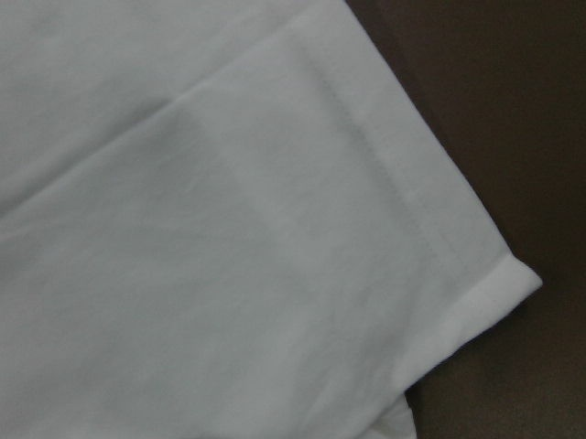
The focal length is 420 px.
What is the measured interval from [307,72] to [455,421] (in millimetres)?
135

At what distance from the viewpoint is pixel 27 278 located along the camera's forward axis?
139 mm

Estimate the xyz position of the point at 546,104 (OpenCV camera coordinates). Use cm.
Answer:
(9.3, -4.2, 15.6)

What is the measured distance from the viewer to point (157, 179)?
0.142m

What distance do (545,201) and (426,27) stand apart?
3.04 inches

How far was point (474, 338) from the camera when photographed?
153mm

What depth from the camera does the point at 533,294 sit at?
155mm

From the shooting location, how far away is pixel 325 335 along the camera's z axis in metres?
0.146

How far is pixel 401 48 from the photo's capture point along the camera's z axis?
0.499 feet

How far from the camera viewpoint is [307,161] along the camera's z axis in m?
0.147

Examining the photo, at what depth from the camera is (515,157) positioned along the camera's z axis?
155 mm

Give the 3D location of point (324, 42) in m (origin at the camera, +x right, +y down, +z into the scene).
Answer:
(0.011, -0.062, 0.148)

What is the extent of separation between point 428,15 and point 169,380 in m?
0.158

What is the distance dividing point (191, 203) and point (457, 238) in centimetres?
9.4

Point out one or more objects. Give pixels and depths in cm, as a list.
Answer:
- stitched hem [403,182]: 15.1 cm
